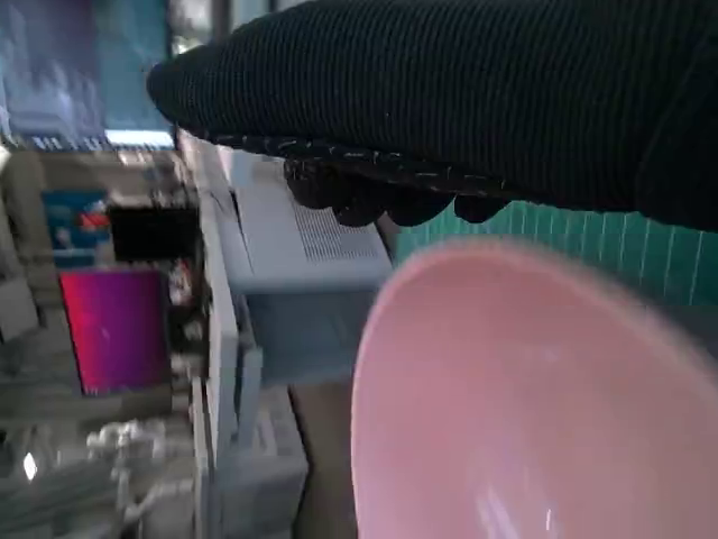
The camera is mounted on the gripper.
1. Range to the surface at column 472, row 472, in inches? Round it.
7 in
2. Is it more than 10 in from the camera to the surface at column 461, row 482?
Nope
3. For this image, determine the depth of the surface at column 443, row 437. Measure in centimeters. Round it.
17 cm
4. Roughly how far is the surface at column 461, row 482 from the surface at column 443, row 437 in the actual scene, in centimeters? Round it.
2 cm
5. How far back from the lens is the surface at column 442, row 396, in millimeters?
163 mm
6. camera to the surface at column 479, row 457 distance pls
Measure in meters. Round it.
0.17 m
